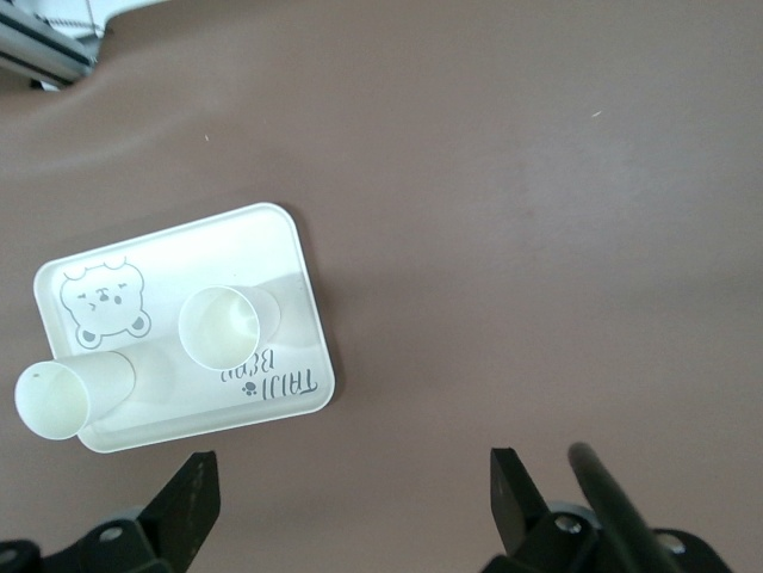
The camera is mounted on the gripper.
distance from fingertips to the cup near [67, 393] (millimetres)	424
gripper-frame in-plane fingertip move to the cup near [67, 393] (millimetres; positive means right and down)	[-302, 78]
